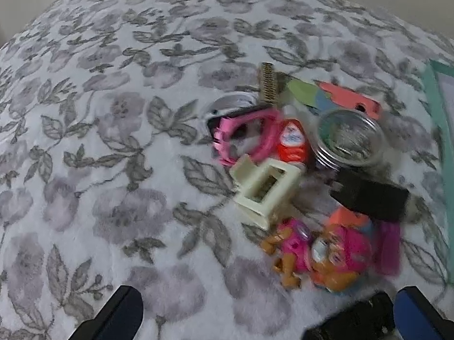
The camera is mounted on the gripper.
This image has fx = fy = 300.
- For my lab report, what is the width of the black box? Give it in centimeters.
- 2.7 centimeters
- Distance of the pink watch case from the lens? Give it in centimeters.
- 28.3 centimeters
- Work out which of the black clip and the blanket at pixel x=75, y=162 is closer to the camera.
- The black clip
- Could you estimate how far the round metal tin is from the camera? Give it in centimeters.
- 25.9 centimeters
